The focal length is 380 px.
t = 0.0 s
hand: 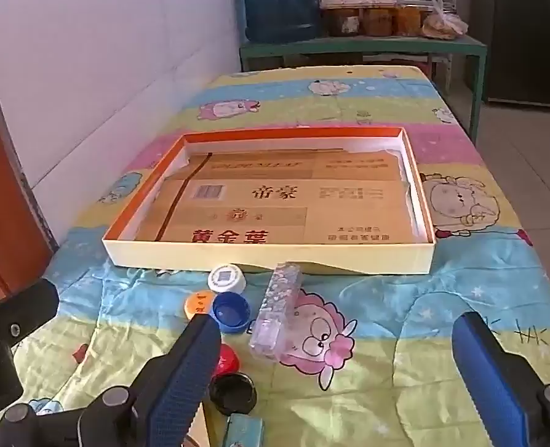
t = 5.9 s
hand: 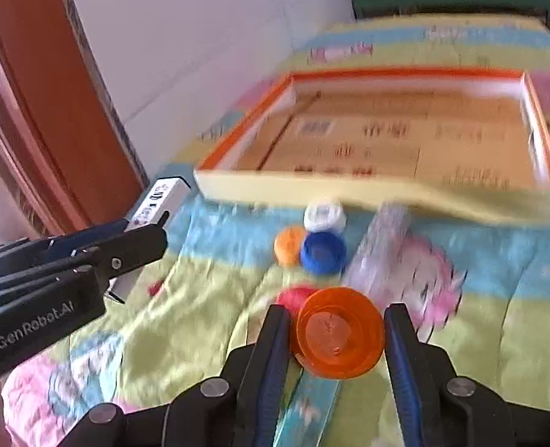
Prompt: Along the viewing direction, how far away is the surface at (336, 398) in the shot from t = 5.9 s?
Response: The camera is separated from the surface at (336, 398) in the shot from t = 5.9 s by 18.2 cm.

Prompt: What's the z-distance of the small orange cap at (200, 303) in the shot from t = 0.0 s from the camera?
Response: Measured from the camera, the small orange cap at (200, 303) in the shot from t = 0.0 s is 29.1 cm away.

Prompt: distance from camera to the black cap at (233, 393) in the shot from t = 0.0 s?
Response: The distance between the lens and the black cap at (233, 393) in the shot from t = 0.0 s is 22.6 cm.

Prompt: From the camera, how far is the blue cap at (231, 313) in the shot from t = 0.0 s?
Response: The blue cap at (231, 313) in the shot from t = 0.0 s has a depth from the camera of 27.8 cm.

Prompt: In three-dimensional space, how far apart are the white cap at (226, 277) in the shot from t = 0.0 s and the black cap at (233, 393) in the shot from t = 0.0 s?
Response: The 3D distance between the white cap at (226, 277) in the shot from t = 0.0 s and the black cap at (233, 393) in the shot from t = 0.0 s comes to 10.4 cm.

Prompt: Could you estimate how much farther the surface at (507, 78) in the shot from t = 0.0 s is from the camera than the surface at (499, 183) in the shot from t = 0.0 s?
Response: The range offset of the surface at (507, 78) in the shot from t = 0.0 s beyond the surface at (499, 183) in the shot from t = 0.0 s is 51.4 cm.

